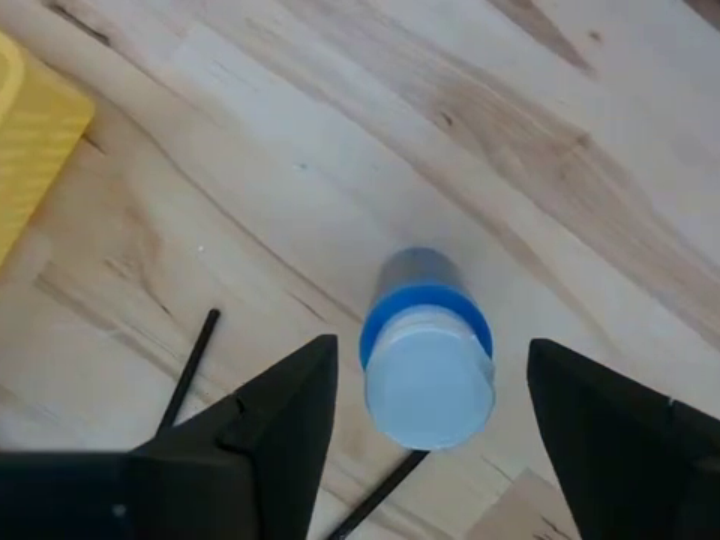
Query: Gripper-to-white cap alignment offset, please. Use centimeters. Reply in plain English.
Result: Aiming the tool tip at the white cap without moving forward requires 0.2 cm left and 0.1 cm down.
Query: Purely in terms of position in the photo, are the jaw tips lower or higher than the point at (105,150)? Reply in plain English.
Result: The jaw tips are lower in the photo.
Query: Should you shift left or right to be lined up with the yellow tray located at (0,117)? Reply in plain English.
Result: Relative to my fingers, the yellow tray is on my left.
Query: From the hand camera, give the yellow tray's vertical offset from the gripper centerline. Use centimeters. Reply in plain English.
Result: The up/down offset of the yellow tray from the tool axis, in the gripper's own frame, is 4.9 cm up.
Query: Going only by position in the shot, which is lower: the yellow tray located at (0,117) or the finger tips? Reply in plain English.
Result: In the shot, the finger tips appear lower than the yellow tray located at (0,117).
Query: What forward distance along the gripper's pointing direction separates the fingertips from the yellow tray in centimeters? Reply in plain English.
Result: The remaining forward travel before the fingers are even with the yellow tray is 4.7 cm.
